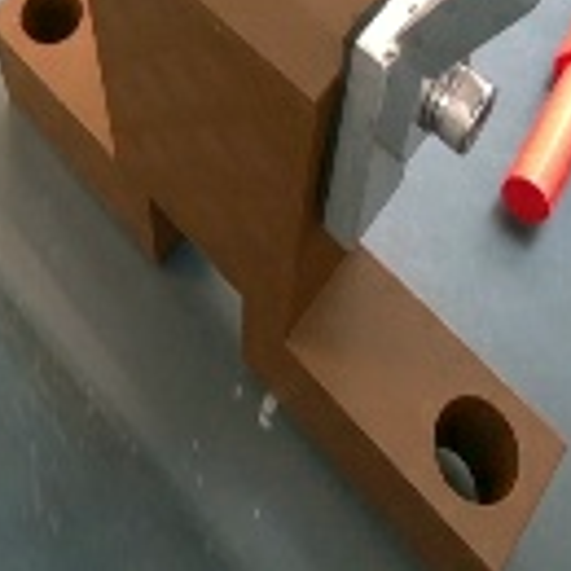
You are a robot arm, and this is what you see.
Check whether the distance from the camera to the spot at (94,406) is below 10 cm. nope
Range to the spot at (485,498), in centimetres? 18.8 cm
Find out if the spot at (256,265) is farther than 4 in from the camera yep
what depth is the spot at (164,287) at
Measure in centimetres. 20.9 cm
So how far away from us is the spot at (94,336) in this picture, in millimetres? 202 mm
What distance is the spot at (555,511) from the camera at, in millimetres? 201 mm
